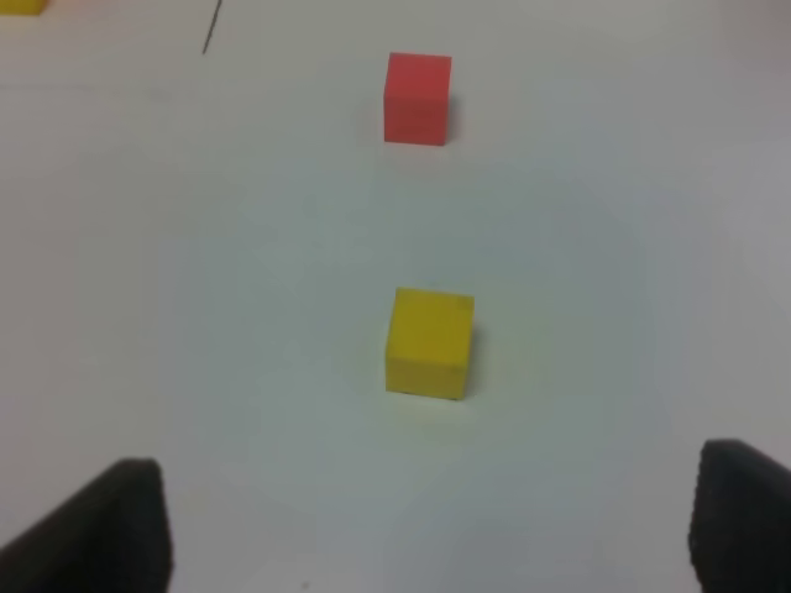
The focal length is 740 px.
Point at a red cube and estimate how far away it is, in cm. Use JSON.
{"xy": [418, 96], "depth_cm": 46.6}
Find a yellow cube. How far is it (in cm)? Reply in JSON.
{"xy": [430, 342], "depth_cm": 36.1}
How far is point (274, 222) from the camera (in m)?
0.457
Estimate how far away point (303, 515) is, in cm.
35.0
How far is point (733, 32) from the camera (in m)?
0.553
